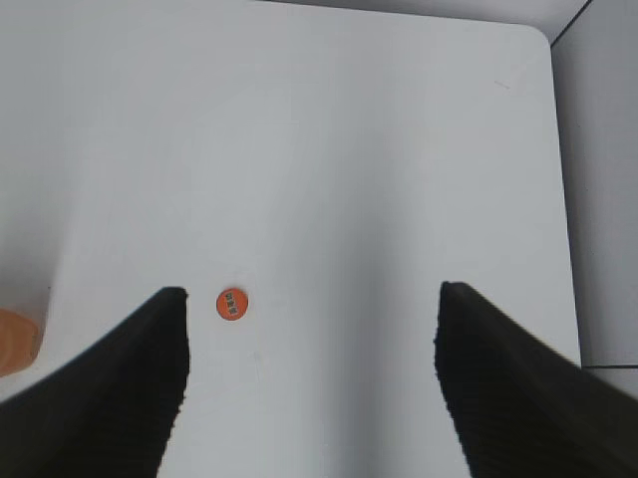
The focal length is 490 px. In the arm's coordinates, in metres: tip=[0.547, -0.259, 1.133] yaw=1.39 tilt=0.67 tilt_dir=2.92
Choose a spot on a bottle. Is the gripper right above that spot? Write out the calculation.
Bottle: at (15, 344)
Spot straight below the gripper: (299, 336)
Offset right in the image: about -0.240 m
Offset up in the image: about -0.003 m
Image right, in the arm's axes = (cos(yaw), sin(yaw)) = (cos(1.39), sin(1.39)) = (0.180, 0.984)
Image up, in the arm's axes = (-sin(yaw), cos(yaw)) = (-0.984, 0.180)
Move = offset right * image right + offset up * image up = -0.240 * (0.180, 0.984) + (-0.003) * (-0.984, 0.180) = (-0.040, -0.237) m
New position = tip + move = (0.547, -0.259) + (-0.040, -0.237) = (0.507, -0.496) m
Length of the move = sqrt((-0.040)^2 + (-0.237)^2) = 0.240 m
Lined up (within 0.02 m)? 0.240 >= 0.02, so no
